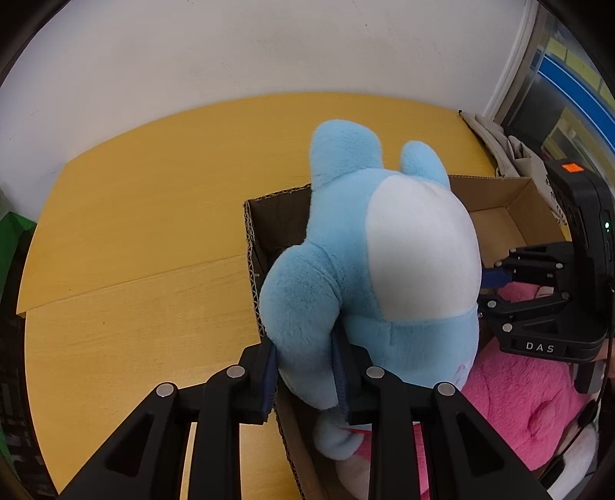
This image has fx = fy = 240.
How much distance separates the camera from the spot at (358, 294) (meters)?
Approx. 0.105 m.
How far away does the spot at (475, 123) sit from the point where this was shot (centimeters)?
Approx. 46.4 cm.
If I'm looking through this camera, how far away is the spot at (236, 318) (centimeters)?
Approx. 22.5 cm.
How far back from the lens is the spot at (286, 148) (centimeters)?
Approx. 34.8 cm.
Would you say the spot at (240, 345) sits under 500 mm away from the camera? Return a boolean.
True
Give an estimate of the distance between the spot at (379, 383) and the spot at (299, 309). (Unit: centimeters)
Approx. 4.4 cm.
